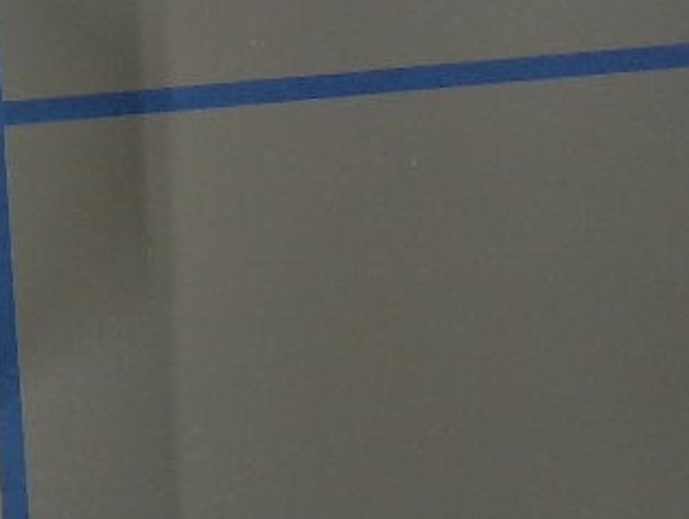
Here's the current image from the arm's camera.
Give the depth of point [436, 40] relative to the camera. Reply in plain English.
40.3 cm.

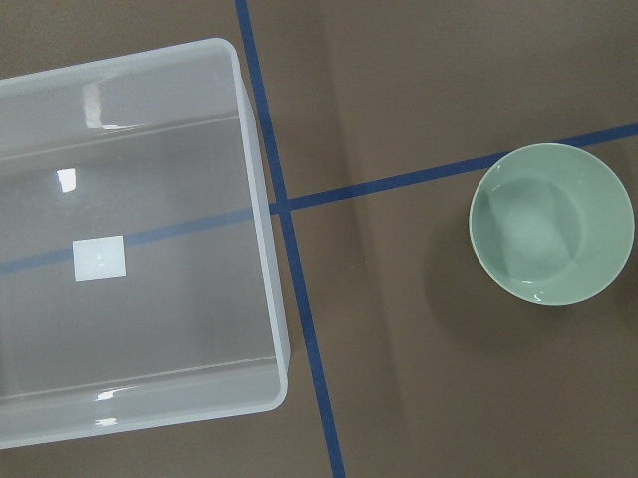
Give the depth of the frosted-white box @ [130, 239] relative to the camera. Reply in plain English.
39.6 cm.

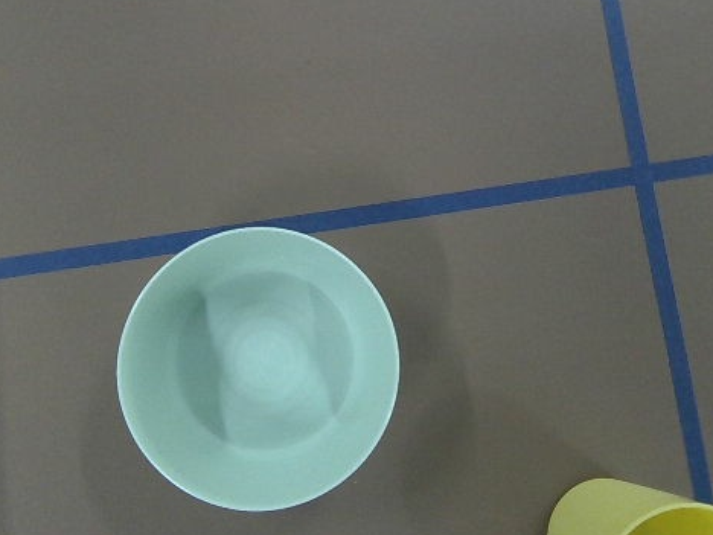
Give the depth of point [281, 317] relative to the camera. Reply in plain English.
34.3 cm.

